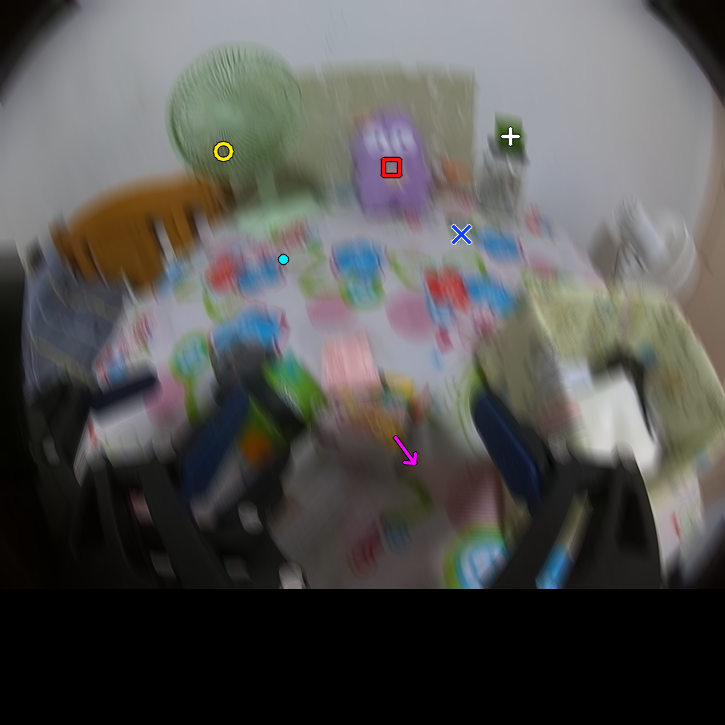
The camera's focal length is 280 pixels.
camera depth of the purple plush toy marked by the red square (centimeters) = 43.8
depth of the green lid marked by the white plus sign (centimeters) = 36.3
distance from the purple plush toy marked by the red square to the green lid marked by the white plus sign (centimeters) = 22.7
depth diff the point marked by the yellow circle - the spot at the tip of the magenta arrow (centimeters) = 15.4
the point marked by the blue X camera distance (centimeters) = 42.0
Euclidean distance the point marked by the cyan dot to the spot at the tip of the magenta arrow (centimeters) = 31.8
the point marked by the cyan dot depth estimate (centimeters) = 38.9
